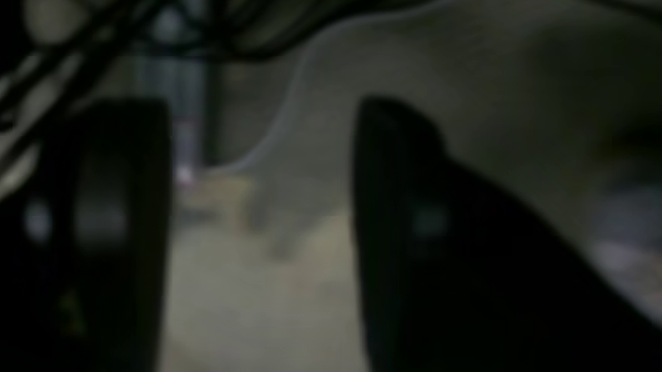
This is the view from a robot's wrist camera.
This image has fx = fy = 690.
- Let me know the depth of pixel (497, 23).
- 15.5 in
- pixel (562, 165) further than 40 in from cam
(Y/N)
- N
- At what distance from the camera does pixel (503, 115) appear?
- 16.2 in
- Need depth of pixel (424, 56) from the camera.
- 15.7 in
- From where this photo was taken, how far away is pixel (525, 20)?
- 15.5 in
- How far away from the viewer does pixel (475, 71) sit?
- 15.9 in
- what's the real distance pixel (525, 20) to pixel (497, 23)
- 0.6 in
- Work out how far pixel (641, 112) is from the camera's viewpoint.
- 16.2 in
